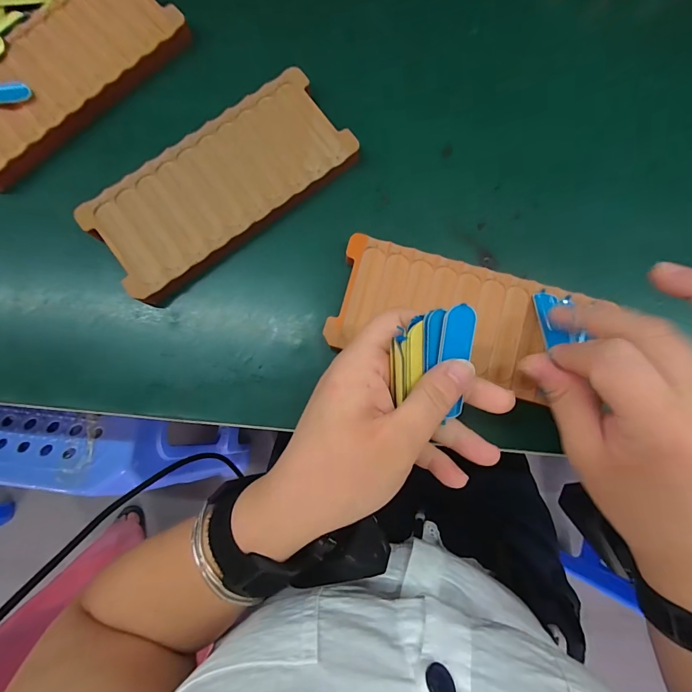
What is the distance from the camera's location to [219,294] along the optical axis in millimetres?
253

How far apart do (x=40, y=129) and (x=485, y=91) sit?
0.305 meters

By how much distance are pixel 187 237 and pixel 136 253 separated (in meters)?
0.034

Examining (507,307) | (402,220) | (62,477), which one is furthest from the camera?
(62,477)

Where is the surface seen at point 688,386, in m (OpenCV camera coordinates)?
(0.144, 0.017, 0.158)

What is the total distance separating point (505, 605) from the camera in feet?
0.874

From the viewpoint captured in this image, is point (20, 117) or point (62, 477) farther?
point (62, 477)

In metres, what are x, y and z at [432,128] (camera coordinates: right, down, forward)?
(0.060, -0.151, 0.262)

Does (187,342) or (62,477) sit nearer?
(187,342)

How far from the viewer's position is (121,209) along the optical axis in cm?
24.2

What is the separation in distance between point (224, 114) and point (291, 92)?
0.156 feet

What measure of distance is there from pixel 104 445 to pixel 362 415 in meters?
0.473

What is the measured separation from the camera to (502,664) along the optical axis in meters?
0.180

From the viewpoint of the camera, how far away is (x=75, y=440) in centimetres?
49.9

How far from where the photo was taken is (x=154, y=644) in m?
0.212

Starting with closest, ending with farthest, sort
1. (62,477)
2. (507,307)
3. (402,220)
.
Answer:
1. (507,307)
2. (402,220)
3. (62,477)

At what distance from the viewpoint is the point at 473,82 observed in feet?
0.884

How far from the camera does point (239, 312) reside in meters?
0.251

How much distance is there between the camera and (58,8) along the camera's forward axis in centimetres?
25.9

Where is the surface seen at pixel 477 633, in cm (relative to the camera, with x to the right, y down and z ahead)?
(6.7, 14.6, 19.1)

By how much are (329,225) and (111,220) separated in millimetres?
141

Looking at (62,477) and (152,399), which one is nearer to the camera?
(152,399)

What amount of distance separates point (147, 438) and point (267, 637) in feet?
1.381
